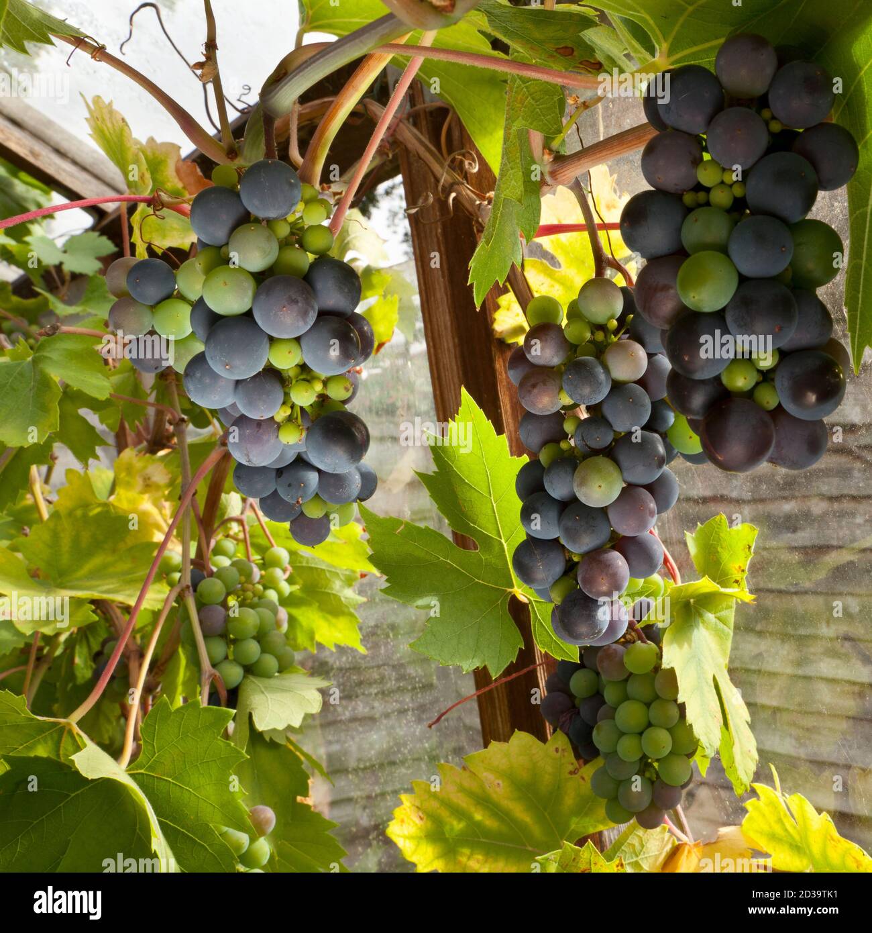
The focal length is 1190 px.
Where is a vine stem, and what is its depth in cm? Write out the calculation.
Position in the image: (147, 584)
Edges: (76, 720), (219, 446)
Size in the image = √((219 − 76)² + (720 − 446)²) = 309 px
True size ≈ 13.4 cm
Distance from the camera = focal length × true size ÷ size in the image = 1190 × 13.4 ÷ 309 = 51.6 cm
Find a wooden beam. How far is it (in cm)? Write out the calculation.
Position in the image: (474, 373)
Edges: (418, 88), (520, 727)
Size in the image = √((520 − 418)² + (727 − 88)²) = 647 px
True size ≈ 34.6 cm
Distance from the camera = focal length × true size ÷ size in the image = 1190 × 34.6 ÷ 647 = 63.6 cm
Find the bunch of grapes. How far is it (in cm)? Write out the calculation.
Position in the image: (743, 251)
Edges: (736, 38), (750, 468)
Size in the image = √((750 − 736)² + (468 − 38)²) = 430 px
True size ≈ 13.1 cm
Distance from the camera = focal length × true size ÷ size in the image = 1190 × 13.1 ÷ 430 = 36.3 cm
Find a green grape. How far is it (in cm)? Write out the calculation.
Position in the image: (815, 254)
Edges: (812, 290), (816, 220)
Size in the image = √((816 − 812)² + (290 − 220)²) = 70 px
True size ≈ 2.1 cm
Distance from the camera = focal length × true size ÷ size in the image = 1190 × 2.1 ÷ 70 = 35.7 cm
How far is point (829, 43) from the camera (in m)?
0.37
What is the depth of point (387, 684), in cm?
72.9
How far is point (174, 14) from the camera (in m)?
0.76
